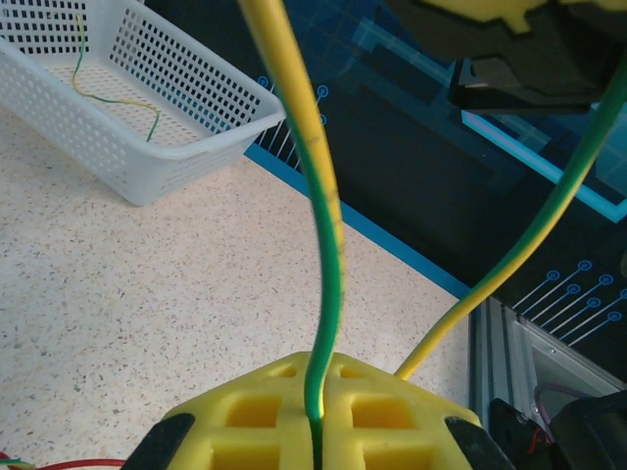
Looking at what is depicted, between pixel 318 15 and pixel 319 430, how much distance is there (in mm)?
568

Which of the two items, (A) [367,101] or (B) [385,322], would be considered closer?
(B) [385,322]

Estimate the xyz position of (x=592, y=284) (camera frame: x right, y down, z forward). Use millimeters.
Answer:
(410, 74, 555)

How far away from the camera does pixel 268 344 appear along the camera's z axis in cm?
36.2

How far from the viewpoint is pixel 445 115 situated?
1.717ft

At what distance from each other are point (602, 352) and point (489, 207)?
0.304 metres

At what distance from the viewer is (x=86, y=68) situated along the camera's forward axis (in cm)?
54.6

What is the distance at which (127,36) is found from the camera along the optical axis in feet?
1.832

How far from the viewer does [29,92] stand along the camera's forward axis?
369 mm

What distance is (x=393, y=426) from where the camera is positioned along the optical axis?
0.231 ft

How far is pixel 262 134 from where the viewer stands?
0.637 metres

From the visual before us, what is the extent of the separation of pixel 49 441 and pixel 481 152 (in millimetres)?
553

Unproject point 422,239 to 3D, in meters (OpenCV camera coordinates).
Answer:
(0.178, 0.008, 0.620)

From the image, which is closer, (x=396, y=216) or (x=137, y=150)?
(x=137, y=150)

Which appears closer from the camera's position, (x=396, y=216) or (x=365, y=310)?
(x=365, y=310)

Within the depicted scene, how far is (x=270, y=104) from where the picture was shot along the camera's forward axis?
51.4 cm

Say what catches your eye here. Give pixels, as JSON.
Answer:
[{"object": "white basket", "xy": [196, 137]}, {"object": "yellow-green strand", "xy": [328, 245]}]

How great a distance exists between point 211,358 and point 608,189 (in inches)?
21.02
